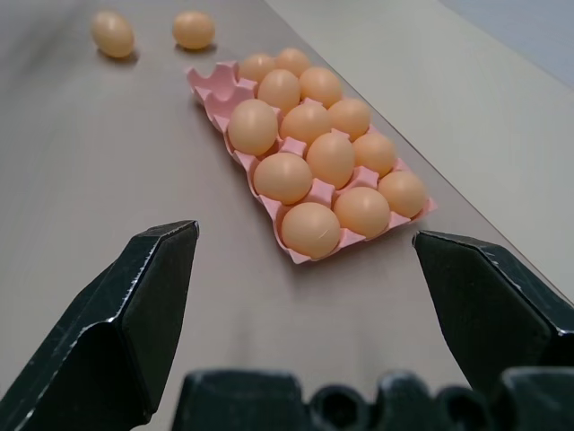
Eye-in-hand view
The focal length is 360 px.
I'd like to know the distance between the surface at (384, 115) and the carton near (212, 85).

0.184 metres

What distance separates the surface at (342, 232) from the surface at (275, 273)?

0.054 metres

What distance is there between the surface at (449, 321) and the surface at (136, 258)?

0.072 metres

Give me the depth of the surface at (384, 115).

0.384 metres

the depth at the carton near (212, 85)?

0.342 metres

Which object lies further away from the lens, the surface at (115, 50) or the surface at (275, 273)?

the surface at (115, 50)

As seen in the photo, which lies farther from the camera: the surface at (136, 258) or the surface at (342, 232)?

the surface at (342, 232)

